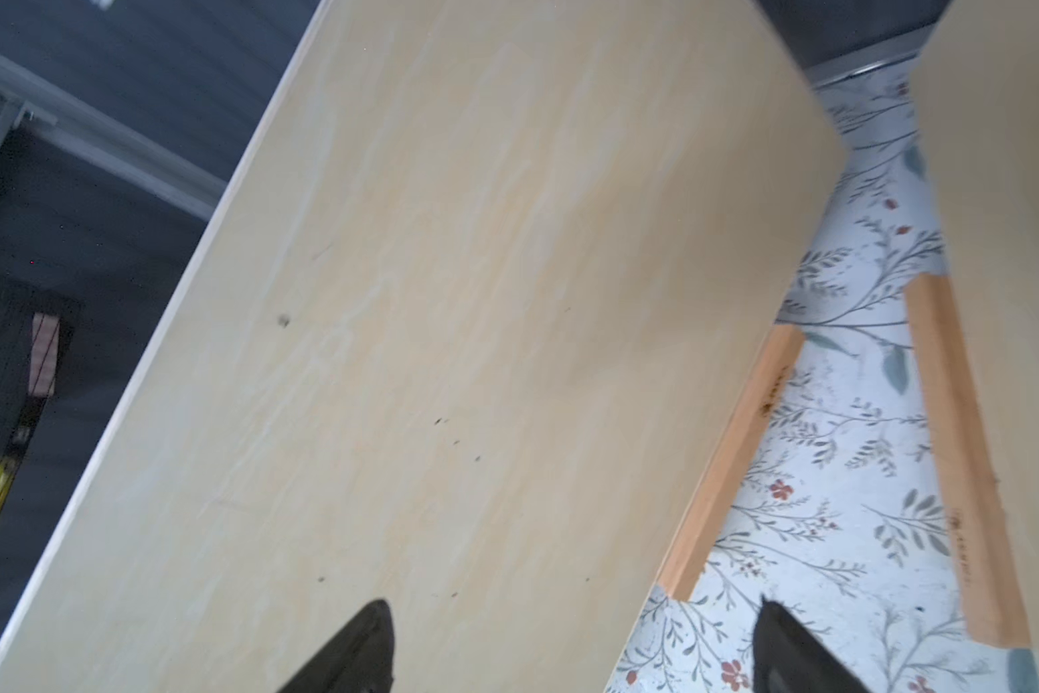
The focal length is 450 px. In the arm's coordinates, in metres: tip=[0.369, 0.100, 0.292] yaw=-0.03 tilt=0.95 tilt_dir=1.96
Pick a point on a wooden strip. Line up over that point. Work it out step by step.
Wooden strip: at (774, 367)
Spot straight below the gripper: (773, 584)
Gap right in the picture ≈ 0.027 m
Gap up in the picture ≈ 0.129 m
Picture right, in the arm's axes = (cos(yaw), sin(yaw)) = (cos(-0.03), sin(-0.03)) = (1.000, -0.030)
Picture up, in the arm's axes = (-sin(yaw), cos(yaw)) = (0.030, 1.000)
Move = gap right × picture right + gap up × picture up = 0.027 × (1.000, -0.030) + 0.129 × (0.030, 1.000) = (0.031, 0.128) m
Target = tip + move = (0.369, 0.100) + (0.031, 0.128) = (0.400, 0.228) m
Distance to move = √(0.031² + 0.128²) = 0.132 m
Lined up before moving (within 0.02 m)? 0.132 ≥ 0.02, so no
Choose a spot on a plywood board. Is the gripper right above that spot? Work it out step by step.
Plywood board: at (430, 400)
Spot straight below the gripper: (773, 584)
Gap right in the picture ≈ -0.108 m
Gap up in the picture ≈ 0.078 m
Picture right, in the arm's axes = (cos(yaw), sin(yaw)) = (cos(-0.03), sin(-0.03)) = (1.000, -0.030)
Picture up, in the arm's axes = (-sin(yaw), cos(yaw)) = (0.030, 1.000)
Move = gap right × picture right + gap up × picture up = -0.108 × (1.000, -0.030) + 0.078 × (0.030, 1.000) = (-0.106, 0.081) m
Target = tip + move = (0.369, 0.100) + (-0.106, 0.081) = (0.263, 0.181) m
Distance to move = √((-0.106)² + 0.081²) = 0.133 m
Lined up (within 0.02 m)? 0.133 ≥ 0.02, so no
